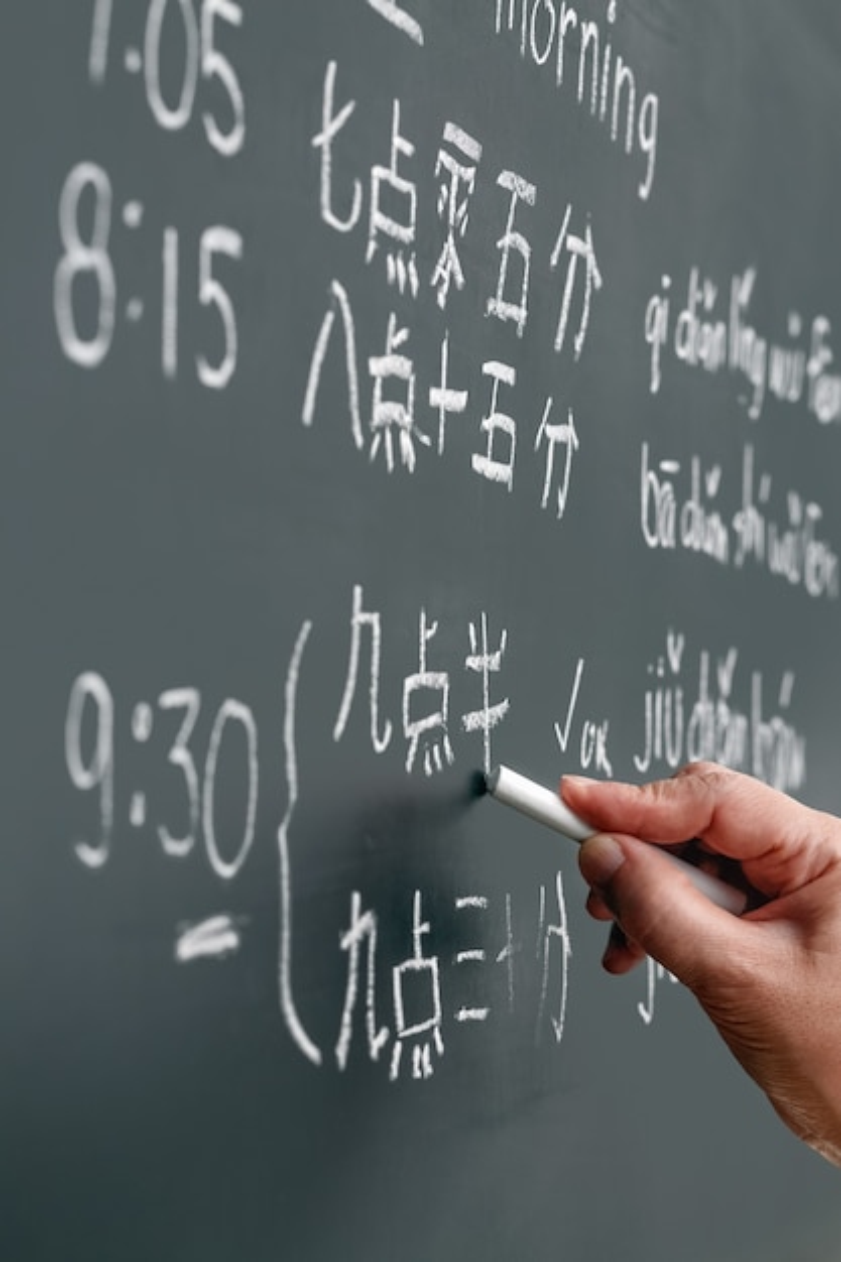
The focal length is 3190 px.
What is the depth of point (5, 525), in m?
0.633
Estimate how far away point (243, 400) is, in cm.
70.1
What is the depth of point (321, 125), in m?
0.728
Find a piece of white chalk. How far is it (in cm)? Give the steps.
Position in the image: (579, 829)
Edges: (487, 777), (747, 904)
Span in the image = sqrt((747 - 487)^2 + (904 - 777)^2) = 289 px
Actual span: about 7.0 cm
Distance = focal length * actual span / span in the image = 3190 * 7.0 / 289 = 77.3 cm
